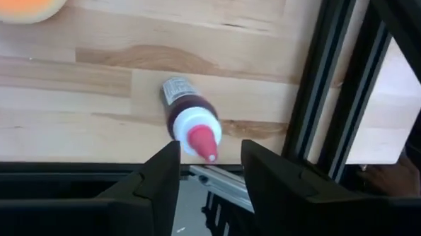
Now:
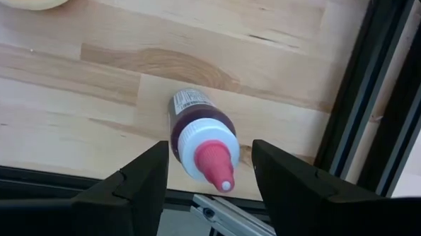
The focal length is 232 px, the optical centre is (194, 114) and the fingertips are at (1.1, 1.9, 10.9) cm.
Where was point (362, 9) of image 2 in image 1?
out of view
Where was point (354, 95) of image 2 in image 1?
[317, 68]
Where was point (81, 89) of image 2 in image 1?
[79, 88]
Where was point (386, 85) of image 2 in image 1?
[344, 55]
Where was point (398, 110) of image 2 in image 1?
[354, 76]
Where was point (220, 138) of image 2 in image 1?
[206, 123]
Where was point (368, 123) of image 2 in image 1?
[330, 90]
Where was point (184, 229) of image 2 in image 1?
[184, 194]
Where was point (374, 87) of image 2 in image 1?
[333, 59]
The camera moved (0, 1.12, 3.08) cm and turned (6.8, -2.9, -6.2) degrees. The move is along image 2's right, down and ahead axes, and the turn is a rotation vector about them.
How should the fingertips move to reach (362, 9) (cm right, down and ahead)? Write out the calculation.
Same point in image 1: out of view, so can't triangulate
Depth by eye ~ 19.5 cm
Right of the camera ~ 14.4 cm
Down from the camera ~ -9.0 cm
Offset = (right, down, depth) - fingertips = (14.4, -9.0, 19.5) - (1.1, 1.9, 10.9) = (13.3, -10.9, 8.6) cm
Between the fingers? no
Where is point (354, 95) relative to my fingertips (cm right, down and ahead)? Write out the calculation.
Same point in image 1: (317, 68)
Lens distortion: small, but the point shifts too little to triangulate reliably
Depth by eye ~ 19.9 cm
Right of the camera ~ 13.9 cm
Down from the camera ~ -1.7 cm
Offset = (right, down, depth) - fingertips = (13.9, -1.7, 19.9) - (1.1, 1.9, 10.9) = (12.8, -3.6, 9.0) cm
Between the fingers? no
